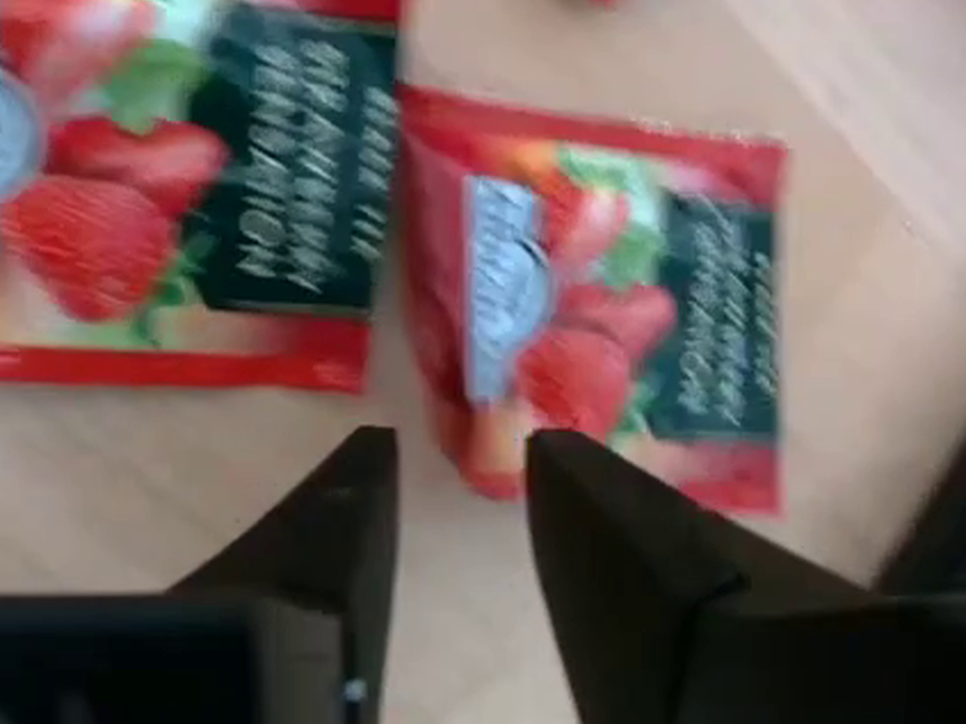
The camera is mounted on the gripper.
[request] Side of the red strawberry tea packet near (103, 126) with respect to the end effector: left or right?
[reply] left
